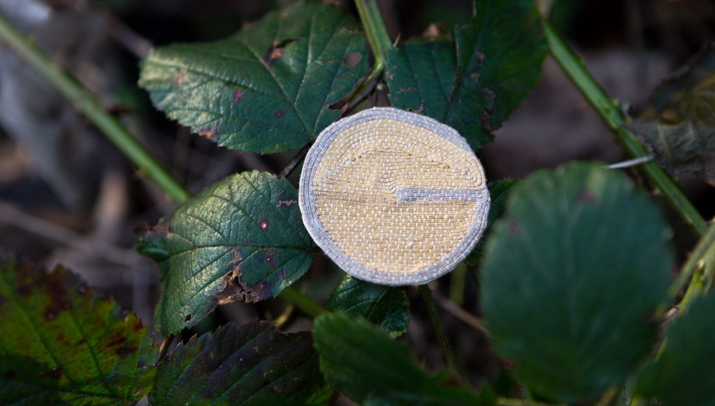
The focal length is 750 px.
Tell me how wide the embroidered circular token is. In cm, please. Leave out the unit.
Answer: 5.3
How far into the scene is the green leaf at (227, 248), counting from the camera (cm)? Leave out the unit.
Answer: 21.6
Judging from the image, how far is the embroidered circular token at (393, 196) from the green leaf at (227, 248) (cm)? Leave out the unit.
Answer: 5.0
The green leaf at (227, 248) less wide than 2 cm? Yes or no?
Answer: no
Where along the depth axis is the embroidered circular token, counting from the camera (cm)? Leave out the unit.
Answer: 21.2
